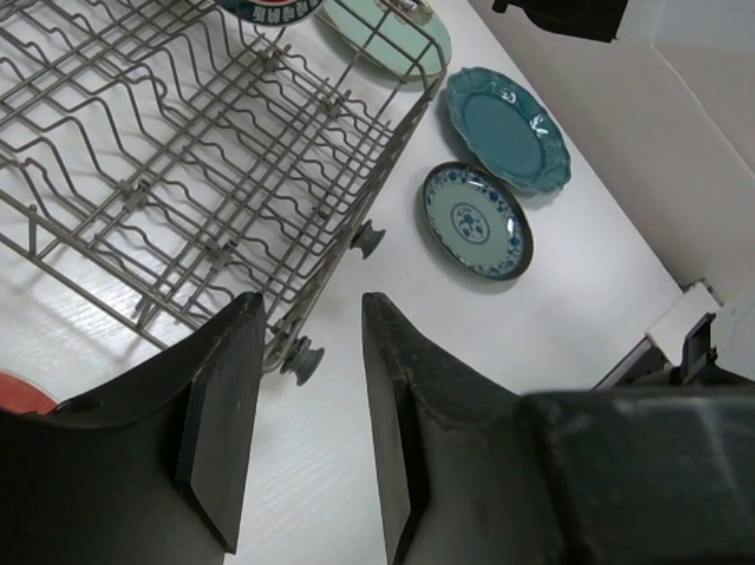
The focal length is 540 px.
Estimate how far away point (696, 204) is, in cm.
75.2
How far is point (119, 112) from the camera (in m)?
0.47
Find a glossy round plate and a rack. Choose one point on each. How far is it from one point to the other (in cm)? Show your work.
Glossy round plate: pixel (477, 220), depth ≈ 61.5 cm
Rack: pixel (76, 101), depth ≈ 45.5 cm
Offset in the image plane ≈ 39.2 cm
Depth offset = 61.5 - 45.5 = 16.0 cm
Distance = √(offset in the image plane² + depth offset²) = √(39.2² + 16.0²) = 42.3 cm
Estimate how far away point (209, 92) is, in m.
0.52
